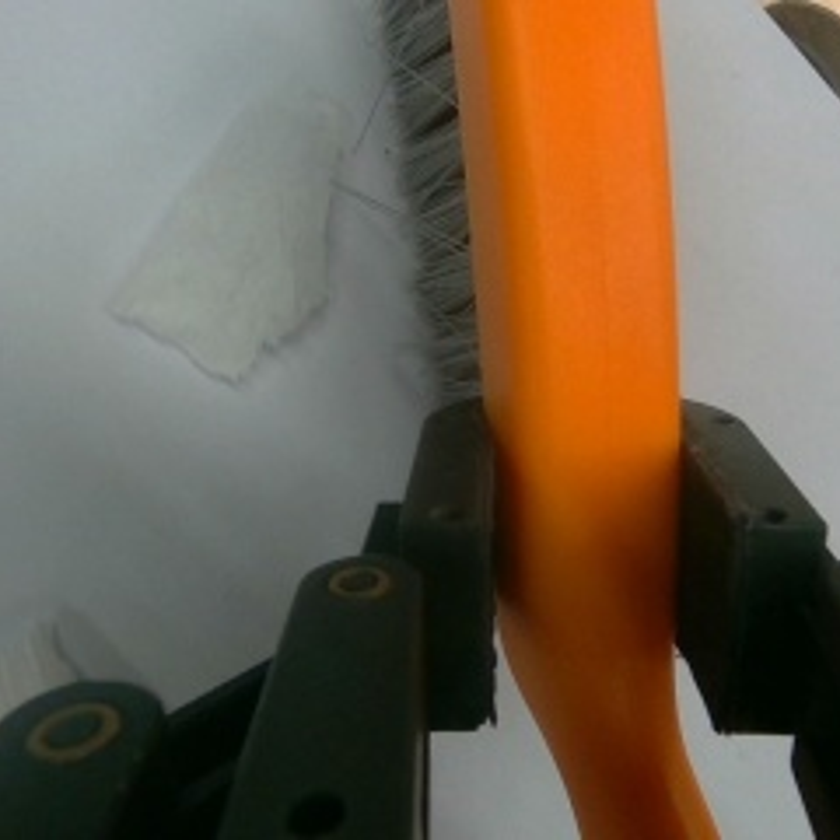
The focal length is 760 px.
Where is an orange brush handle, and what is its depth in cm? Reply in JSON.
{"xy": [554, 57], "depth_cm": 8.1}
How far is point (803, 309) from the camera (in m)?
0.185
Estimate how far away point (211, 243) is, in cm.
14.8
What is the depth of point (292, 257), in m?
0.152
